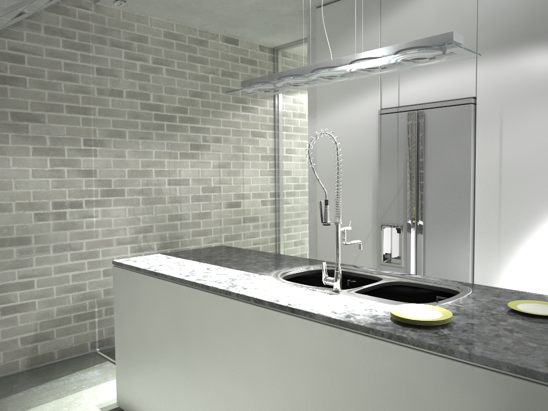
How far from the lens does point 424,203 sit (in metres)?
3.49

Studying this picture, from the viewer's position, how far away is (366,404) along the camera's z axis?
1.67 meters

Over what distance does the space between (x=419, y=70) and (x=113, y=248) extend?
2944 mm

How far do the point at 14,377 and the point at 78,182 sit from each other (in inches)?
62.3

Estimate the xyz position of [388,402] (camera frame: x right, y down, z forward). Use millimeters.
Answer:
(386, 667, 1605)

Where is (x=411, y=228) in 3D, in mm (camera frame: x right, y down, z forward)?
(1027, 174, 3549)

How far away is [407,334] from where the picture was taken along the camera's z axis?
5.12 ft

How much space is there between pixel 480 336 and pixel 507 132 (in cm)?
198

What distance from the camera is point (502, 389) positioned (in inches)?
52.4

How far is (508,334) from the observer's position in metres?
1.55

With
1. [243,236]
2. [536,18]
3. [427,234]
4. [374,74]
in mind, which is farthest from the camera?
[243,236]

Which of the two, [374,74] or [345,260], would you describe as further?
[345,260]

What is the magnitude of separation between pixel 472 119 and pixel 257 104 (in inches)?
106

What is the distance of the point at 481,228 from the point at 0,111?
11.8 feet

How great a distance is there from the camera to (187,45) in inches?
184

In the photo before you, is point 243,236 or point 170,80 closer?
point 170,80

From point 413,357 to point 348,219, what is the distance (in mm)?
2551

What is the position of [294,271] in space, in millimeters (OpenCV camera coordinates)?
(113, 368, 2667)

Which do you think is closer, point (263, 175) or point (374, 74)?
point (374, 74)

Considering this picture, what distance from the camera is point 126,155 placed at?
4.28m

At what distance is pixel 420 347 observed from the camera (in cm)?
151

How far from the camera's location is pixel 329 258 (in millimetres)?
4216

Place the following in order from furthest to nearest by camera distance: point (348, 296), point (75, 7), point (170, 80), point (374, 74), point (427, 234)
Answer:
point (170, 80) → point (75, 7) → point (427, 234) → point (374, 74) → point (348, 296)
